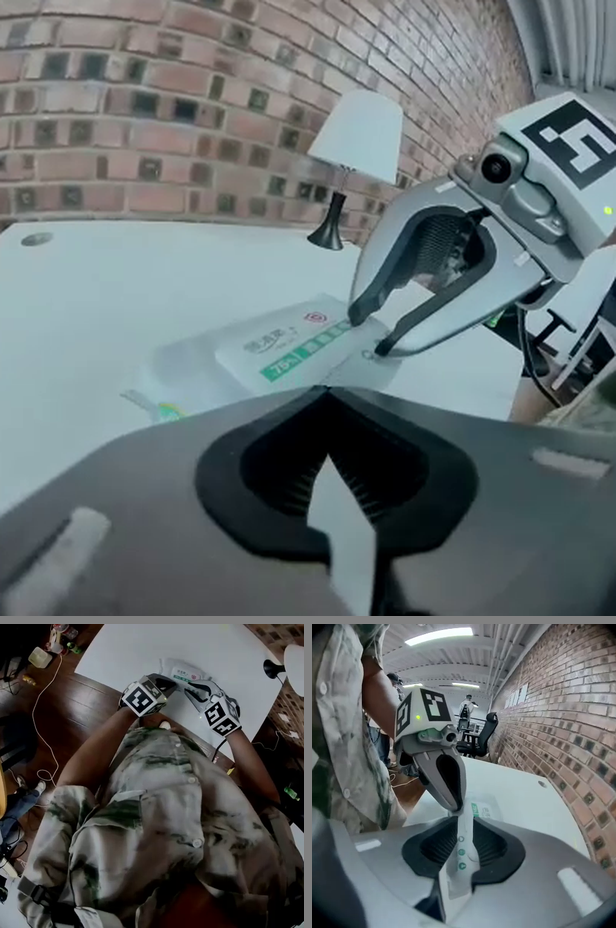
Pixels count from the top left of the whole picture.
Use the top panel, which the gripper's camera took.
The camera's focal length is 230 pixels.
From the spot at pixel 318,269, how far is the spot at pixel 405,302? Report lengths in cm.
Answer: 17.3 cm
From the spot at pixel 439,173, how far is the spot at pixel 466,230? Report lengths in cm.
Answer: 98.7 cm
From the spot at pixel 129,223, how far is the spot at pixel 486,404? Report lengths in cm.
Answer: 63.4 cm
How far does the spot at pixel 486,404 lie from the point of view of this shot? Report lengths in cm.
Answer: 23.1 cm
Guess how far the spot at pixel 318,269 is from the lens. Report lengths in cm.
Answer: 42.1 cm
